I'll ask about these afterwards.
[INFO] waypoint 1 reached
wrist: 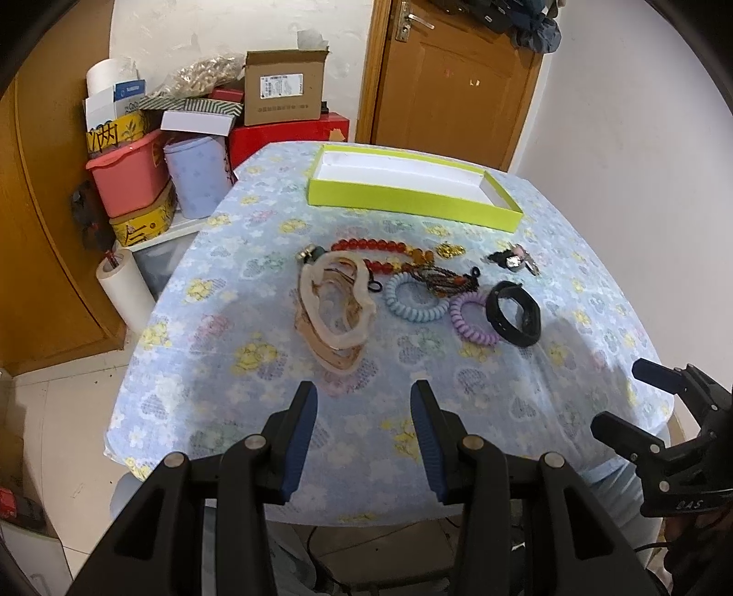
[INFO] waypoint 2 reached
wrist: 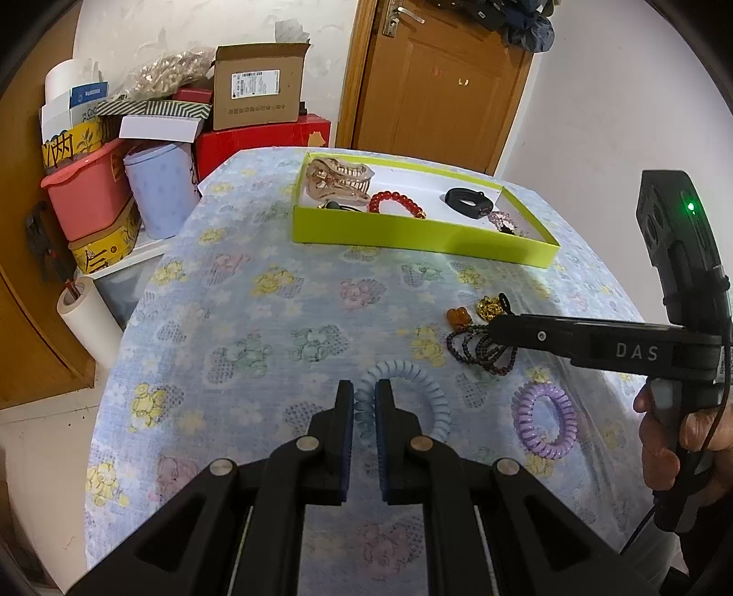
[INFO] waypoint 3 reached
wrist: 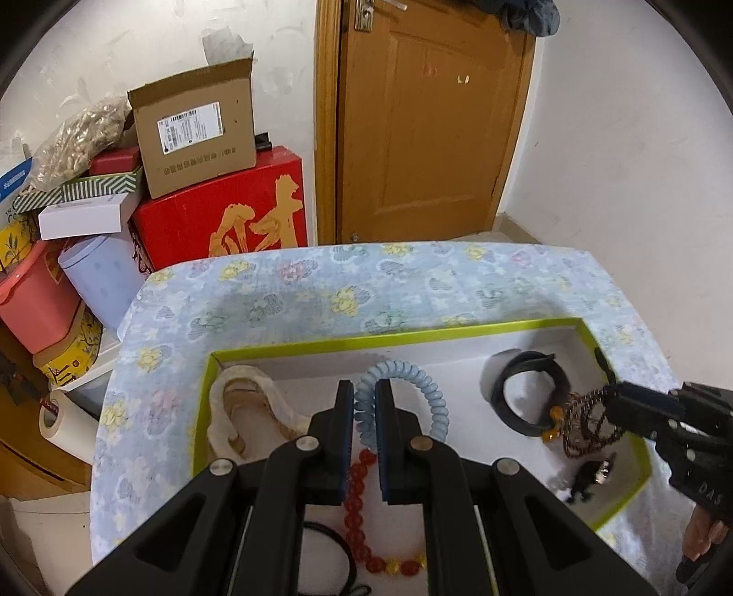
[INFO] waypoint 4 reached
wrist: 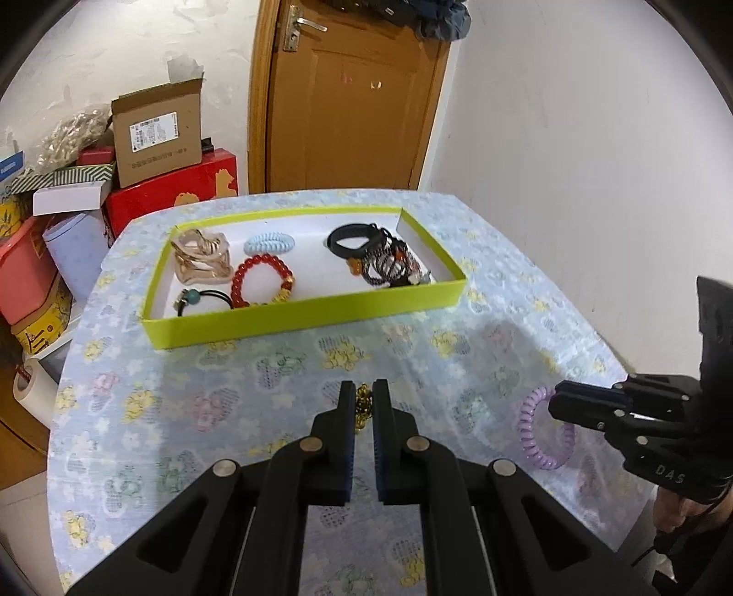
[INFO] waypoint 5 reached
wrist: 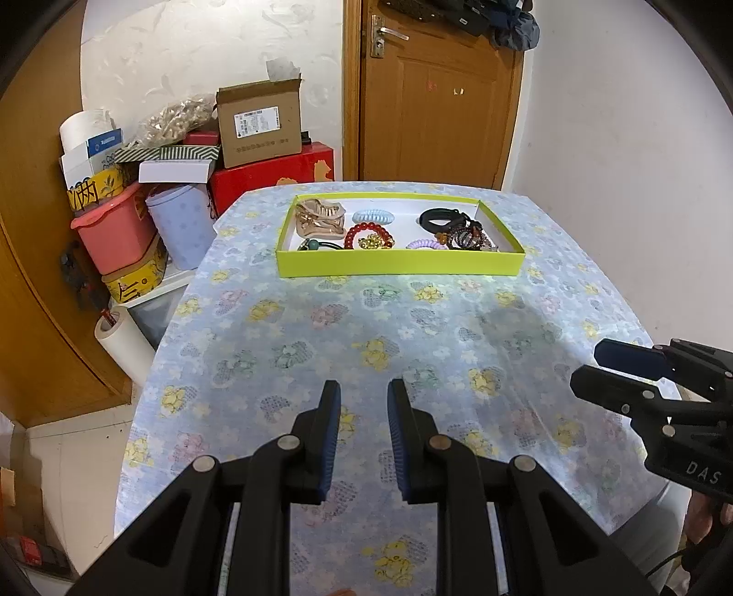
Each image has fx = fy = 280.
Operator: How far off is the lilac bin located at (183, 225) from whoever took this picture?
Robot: 0.642 m
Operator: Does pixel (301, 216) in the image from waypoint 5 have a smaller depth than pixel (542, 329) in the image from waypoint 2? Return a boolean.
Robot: False
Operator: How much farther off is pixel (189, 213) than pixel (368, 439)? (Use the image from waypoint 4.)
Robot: 0.172 m
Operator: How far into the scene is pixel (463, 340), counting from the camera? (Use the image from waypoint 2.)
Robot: 0.180 m
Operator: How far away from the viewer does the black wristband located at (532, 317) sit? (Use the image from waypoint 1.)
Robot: 0.214 m
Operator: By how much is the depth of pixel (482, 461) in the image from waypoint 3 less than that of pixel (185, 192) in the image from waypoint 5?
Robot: 0.448 m
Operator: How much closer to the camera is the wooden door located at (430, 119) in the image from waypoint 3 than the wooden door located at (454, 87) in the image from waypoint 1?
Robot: 0.122 m
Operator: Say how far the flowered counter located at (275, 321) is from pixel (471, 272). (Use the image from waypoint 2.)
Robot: 0.170 m
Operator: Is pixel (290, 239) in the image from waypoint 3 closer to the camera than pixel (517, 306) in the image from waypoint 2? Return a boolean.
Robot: False
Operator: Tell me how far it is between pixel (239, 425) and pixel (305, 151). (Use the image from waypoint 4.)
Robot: 1.006 m
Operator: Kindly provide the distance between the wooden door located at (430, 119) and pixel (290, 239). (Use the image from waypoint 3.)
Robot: 0.597 m
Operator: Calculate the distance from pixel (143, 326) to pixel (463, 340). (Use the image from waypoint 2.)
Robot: 0.217 m
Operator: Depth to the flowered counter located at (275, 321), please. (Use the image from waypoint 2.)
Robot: 0.168 m
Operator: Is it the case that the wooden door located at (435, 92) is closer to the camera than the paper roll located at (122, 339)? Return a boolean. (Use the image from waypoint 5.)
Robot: False
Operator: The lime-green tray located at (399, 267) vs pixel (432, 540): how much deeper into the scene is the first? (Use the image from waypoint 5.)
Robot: 0.161 m
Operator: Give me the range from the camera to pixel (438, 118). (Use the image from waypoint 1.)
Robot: 0.965 m
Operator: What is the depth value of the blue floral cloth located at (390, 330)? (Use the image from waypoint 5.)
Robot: 0.240 m
